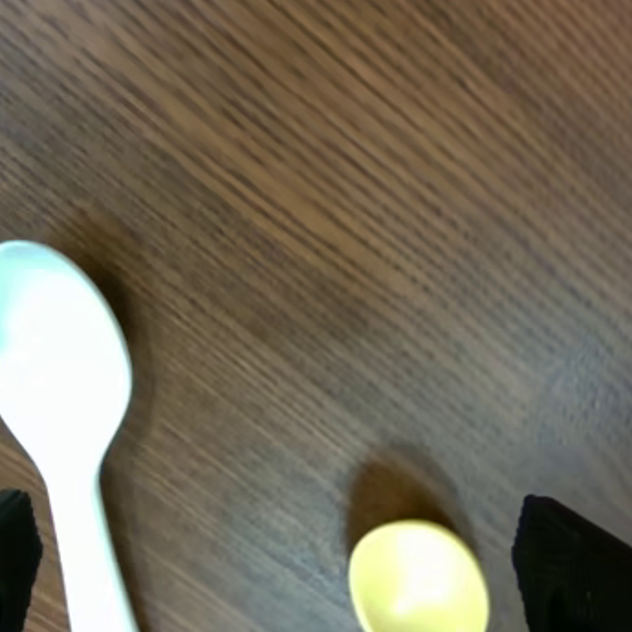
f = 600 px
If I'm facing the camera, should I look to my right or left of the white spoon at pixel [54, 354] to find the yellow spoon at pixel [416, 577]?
left
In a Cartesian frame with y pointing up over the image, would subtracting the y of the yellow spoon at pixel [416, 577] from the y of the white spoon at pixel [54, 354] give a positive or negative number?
positive
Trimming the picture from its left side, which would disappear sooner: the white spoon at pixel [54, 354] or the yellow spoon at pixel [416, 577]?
the white spoon
